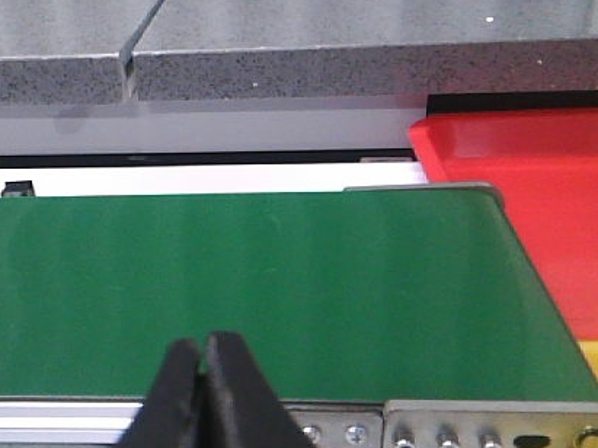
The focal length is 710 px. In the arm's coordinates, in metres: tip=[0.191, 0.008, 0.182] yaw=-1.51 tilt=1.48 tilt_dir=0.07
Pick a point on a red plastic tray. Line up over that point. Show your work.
Red plastic tray: pixel (552, 198)
Where the gripper would land: below the image
Error right in the image ≈ 0.227 m
Error up in the image ≈ 0.352 m
Image right, in the arm's axes = (cos(yaw), sin(yaw)) = (cos(-1.51), sin(-1.51)) = (0.061, -0.998)
Image up, in the arm's axes = (-sin(yaw), cos(yaw)) = (0.998, 0.061)
Move = error right * image right + error up * image up = 0.227 * (0.061, -0.998) + 0.352 * (0.998, 0.061) = (0.365, -0.205) m
New position = tip + move = (0.191, 0.008) + (0.365, -0.205) = (0.556, -0.197) m
Distance to move = sqrt(0.365^2 + (-0.205)^2) = 0.419 m
Lined up to begin with (within 0.02 m)? 0.419 >= 0.02, so no
